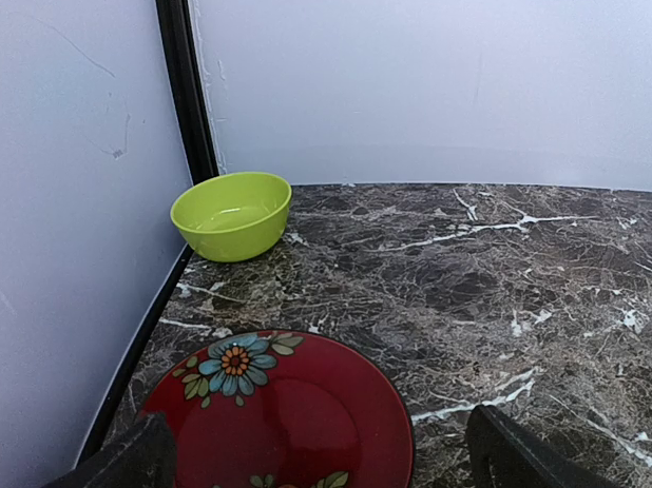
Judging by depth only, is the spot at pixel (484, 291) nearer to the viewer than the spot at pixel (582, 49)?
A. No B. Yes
B. Yes
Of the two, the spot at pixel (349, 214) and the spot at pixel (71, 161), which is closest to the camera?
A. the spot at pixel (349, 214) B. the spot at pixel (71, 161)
B. the spot at pixel (71, 161)
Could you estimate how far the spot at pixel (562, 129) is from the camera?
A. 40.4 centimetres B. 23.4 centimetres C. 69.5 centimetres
A. 40.4 centimetres
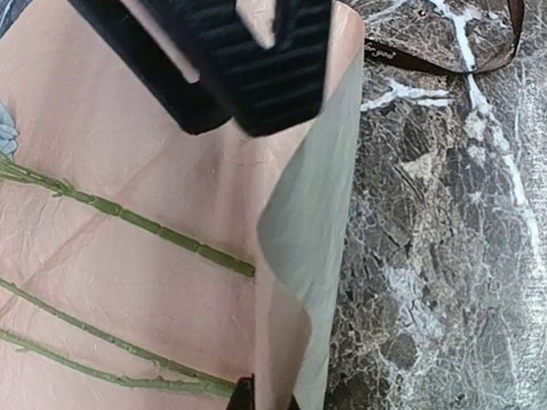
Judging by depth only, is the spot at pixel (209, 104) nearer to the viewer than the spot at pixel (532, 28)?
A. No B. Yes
B. Yes
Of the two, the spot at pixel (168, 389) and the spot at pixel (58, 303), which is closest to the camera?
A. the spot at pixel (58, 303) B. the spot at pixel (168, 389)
B. the spot at pixel (168, 389)
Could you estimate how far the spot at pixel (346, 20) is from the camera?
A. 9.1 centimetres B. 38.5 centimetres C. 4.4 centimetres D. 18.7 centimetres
D. 18.7 centimetres
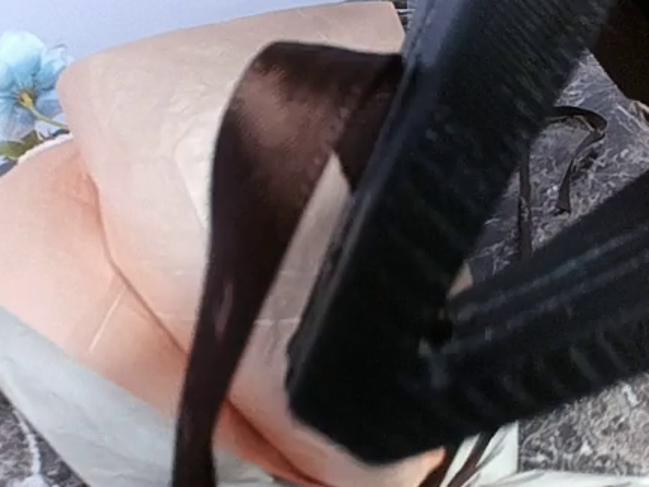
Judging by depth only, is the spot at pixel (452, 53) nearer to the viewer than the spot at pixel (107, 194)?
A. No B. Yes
B. Yes
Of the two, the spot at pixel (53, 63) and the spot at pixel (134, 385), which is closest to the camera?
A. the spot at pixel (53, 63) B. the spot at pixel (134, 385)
B. the spot at pixel (134, 385)
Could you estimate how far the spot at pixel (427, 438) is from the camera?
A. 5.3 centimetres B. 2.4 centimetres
A. 5.3 centimetres
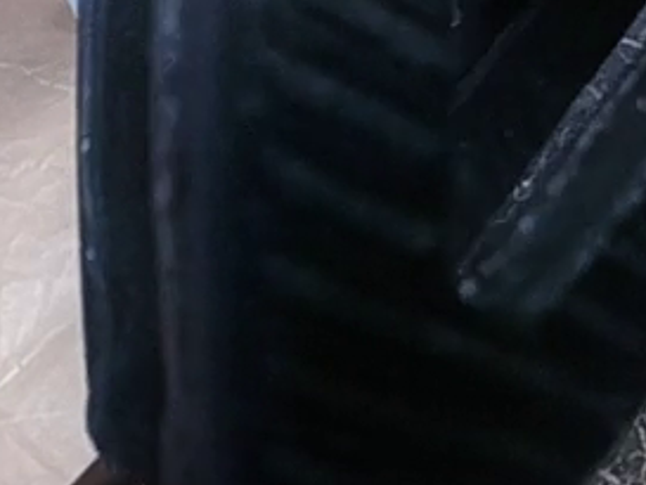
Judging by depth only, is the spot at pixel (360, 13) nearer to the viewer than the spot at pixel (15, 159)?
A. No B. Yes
B. Yes
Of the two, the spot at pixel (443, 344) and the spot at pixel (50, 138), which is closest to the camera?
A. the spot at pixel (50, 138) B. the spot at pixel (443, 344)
B. the spot at pixel (443, 344)
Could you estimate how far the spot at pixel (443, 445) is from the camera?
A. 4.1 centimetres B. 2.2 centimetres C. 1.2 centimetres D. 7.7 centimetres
A. 4.1 centimetres
